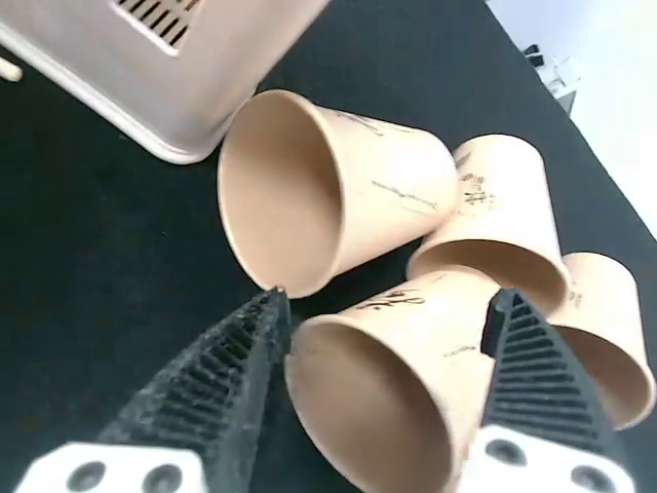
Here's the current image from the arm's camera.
pixel [399, 463] / pixel [213, 219] distance (cm) = 12.2
depth at the paper cup at [400, 381] (cm) = 20.0
pixel [502, 238] depth estimate (cm) = 19.5
pixel [213, 219] distance from lens (cm) = 19.8
pixel [622, 155] depth (cm) = 93.1
pixel [82, 291] camera depth (cm) = 16.3
camera depth of pixel [425, 143] (cm) = 20.1
